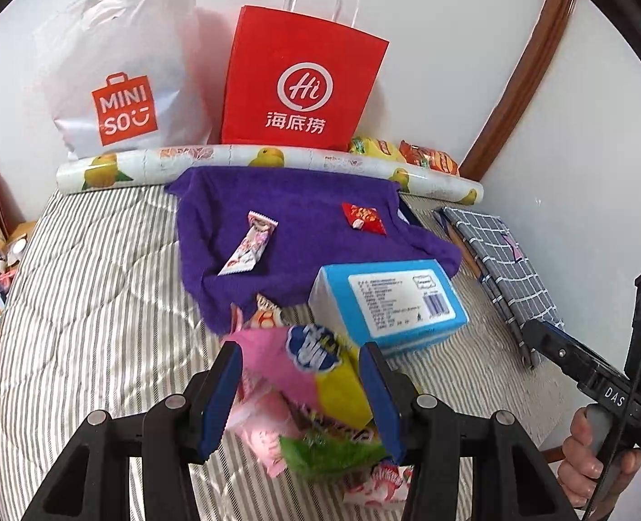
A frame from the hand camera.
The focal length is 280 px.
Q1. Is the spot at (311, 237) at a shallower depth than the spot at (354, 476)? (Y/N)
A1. N.

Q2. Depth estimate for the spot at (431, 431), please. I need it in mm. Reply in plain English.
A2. The spot at (431, 431) has a depth from the camera of 61 millimetres.

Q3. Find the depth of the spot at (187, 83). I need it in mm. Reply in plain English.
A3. The spot at (187, 83) appears at a camera distance of 289 millimetres.

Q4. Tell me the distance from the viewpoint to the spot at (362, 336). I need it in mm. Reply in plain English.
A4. From where the picture was taken, the spot at (362, 336) is about 219 millimetres away.

